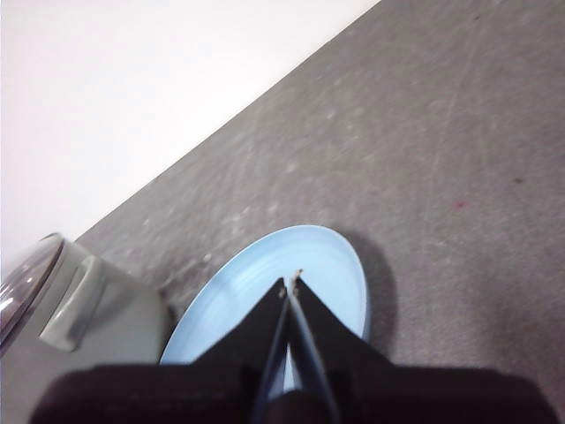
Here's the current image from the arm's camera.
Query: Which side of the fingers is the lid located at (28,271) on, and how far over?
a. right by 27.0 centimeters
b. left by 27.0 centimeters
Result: b
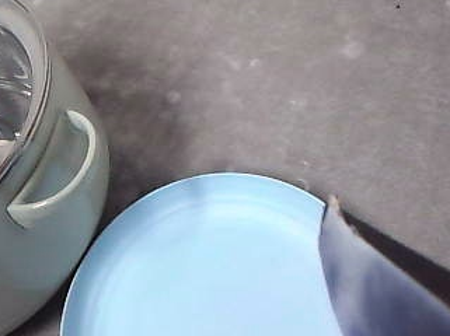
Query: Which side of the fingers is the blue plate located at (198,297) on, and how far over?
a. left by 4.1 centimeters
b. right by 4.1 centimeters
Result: b
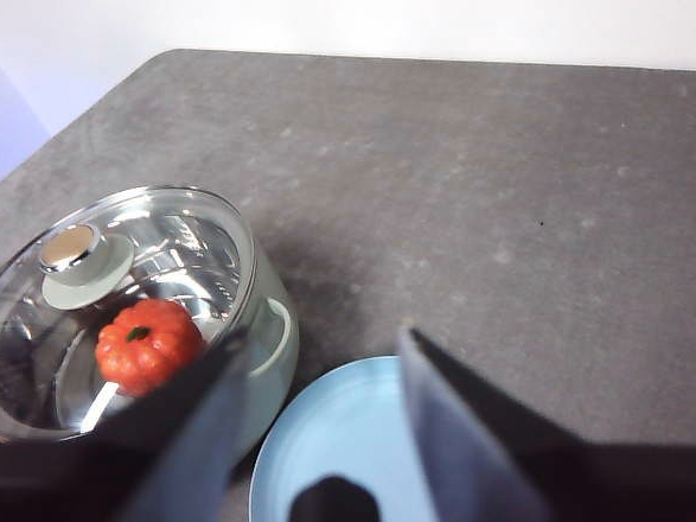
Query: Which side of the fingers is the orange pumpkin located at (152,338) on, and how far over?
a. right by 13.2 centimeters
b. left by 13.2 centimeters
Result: b
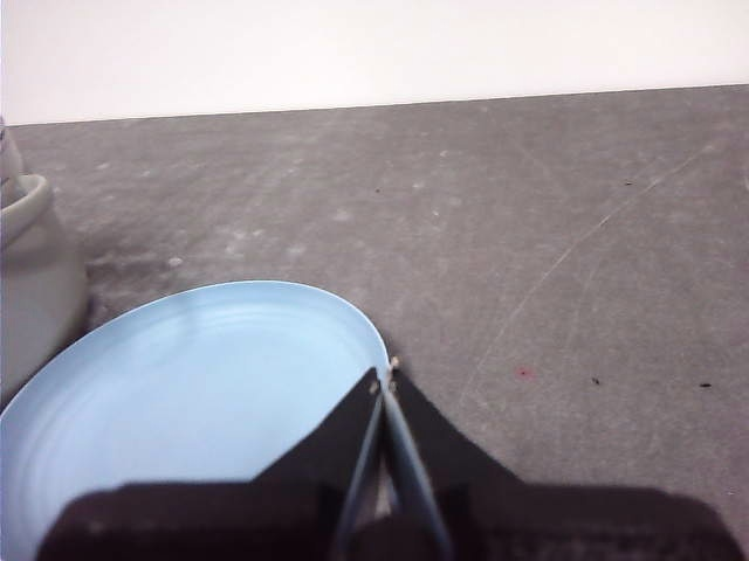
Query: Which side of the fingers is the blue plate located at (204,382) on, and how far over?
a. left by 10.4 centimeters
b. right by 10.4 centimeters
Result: a
